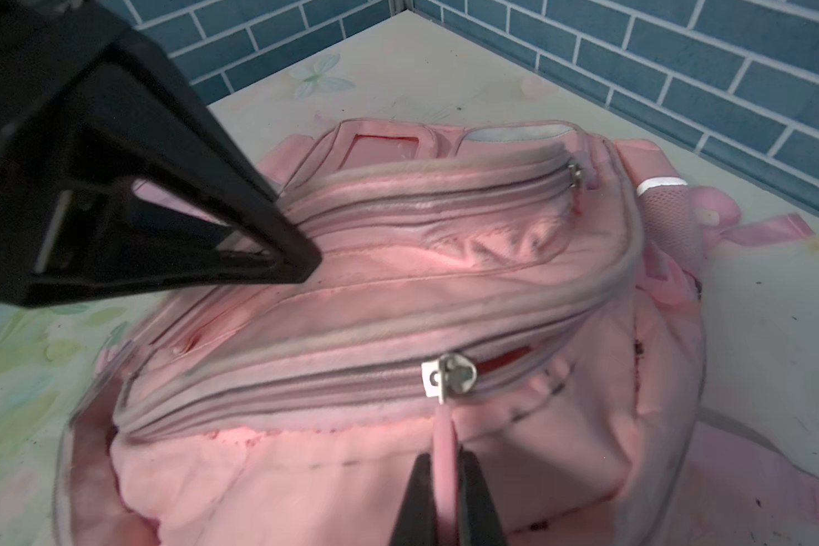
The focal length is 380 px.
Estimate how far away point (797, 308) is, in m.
0.311
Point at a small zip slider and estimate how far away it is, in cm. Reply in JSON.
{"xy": [452, 368], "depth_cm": 11.6}
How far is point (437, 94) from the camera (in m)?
0.517
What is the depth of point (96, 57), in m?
0.078
